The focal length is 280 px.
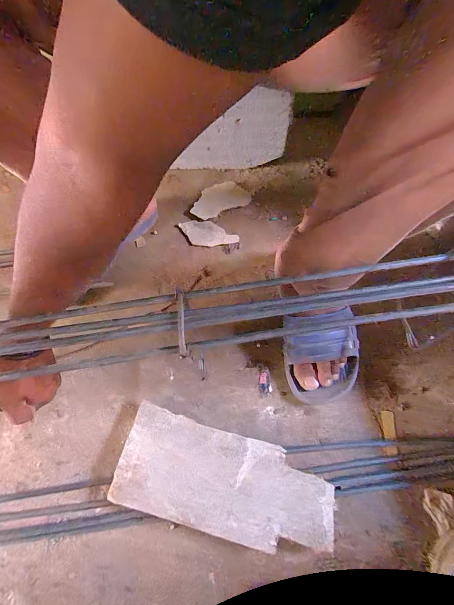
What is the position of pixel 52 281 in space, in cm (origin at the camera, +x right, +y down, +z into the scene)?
(-18.1, -2.1, 29.1)

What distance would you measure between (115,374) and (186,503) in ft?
0.66

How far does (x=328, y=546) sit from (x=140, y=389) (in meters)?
0.30

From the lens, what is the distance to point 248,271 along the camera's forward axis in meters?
0.50

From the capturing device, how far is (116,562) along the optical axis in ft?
1.09

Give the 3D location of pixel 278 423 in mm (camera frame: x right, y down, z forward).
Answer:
(72, 170, 395)

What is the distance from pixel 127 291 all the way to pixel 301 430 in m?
0.35

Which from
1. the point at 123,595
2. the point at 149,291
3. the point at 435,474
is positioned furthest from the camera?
the point at 149,291

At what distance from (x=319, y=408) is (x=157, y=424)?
22.6 centimetres

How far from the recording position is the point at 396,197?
0.22m

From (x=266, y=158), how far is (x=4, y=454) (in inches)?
26.79

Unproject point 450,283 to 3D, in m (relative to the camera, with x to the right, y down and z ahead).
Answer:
(0.206, -0.017, 0.259)

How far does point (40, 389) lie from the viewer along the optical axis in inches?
12.91

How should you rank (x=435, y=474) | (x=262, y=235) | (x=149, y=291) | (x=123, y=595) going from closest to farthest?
1. (x=123, y=595)
2. (x=435, y=474)
3. (x=149, y=291)
4. (x=262, y=235)

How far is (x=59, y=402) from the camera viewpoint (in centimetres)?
41.0

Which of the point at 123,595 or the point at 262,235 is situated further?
the point at 262,235

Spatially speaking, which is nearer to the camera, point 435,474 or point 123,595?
point 123,595

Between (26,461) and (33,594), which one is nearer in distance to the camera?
(33,594)

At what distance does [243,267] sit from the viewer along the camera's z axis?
508mm

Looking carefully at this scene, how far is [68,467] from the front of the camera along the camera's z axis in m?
0.38

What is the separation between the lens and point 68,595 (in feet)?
1.05

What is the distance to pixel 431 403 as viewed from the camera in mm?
398

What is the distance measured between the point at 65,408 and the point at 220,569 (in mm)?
287
